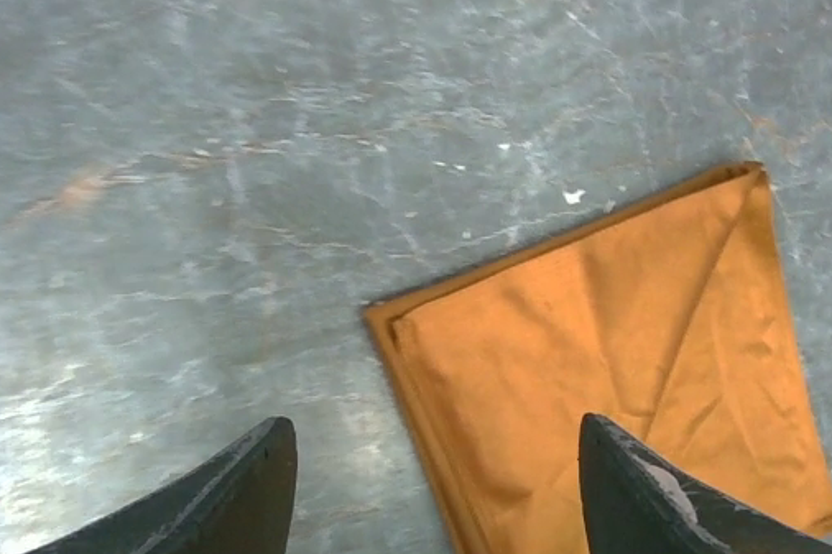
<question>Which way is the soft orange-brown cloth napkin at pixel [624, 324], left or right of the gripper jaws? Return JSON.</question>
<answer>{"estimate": "right"}</answer>
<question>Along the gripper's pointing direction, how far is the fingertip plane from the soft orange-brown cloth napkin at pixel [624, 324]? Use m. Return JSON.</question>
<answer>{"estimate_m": 0.169}</answer>
